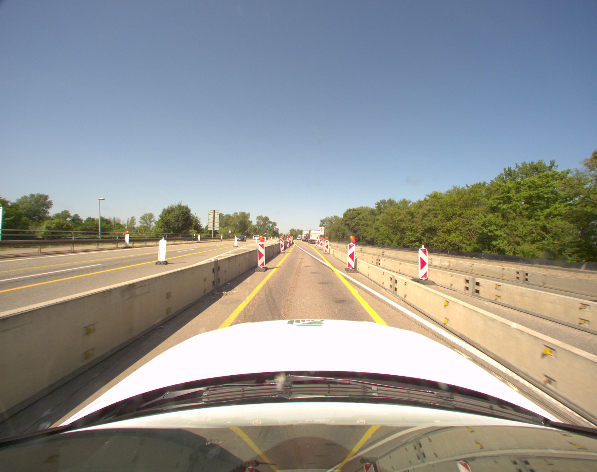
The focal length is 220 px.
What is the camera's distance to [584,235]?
1448 cm

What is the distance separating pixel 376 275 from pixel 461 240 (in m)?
26.9

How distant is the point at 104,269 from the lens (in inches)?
359

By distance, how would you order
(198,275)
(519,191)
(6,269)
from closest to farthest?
(198,275), (6,269), (519,191)

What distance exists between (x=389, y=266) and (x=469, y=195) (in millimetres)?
22313

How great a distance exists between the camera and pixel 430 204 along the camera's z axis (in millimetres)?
31008

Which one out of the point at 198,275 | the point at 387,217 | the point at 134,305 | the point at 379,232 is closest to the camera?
the point at 134,305

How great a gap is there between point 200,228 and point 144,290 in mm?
54781

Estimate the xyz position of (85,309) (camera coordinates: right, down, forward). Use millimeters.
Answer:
(-2459, 837, 2523)

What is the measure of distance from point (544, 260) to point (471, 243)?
325 inches

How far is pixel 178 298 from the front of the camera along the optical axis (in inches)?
176

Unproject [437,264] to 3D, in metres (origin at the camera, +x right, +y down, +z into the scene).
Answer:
(8.13, 1.80, 13.44)

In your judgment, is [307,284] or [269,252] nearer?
[307,284]

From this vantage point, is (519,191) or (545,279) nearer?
(545,279)

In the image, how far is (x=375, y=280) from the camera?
7.31 m

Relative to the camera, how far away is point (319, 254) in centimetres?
1906

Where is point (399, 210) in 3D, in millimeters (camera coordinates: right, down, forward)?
(15393, -3822, 35499)

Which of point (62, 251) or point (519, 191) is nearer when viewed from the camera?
point (62, 251)

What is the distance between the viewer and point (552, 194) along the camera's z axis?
19.8 meters

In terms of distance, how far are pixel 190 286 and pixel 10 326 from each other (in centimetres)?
304

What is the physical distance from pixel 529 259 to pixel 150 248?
31.9 m

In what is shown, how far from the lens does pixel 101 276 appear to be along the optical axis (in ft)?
25.3

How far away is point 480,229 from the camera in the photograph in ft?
69.3
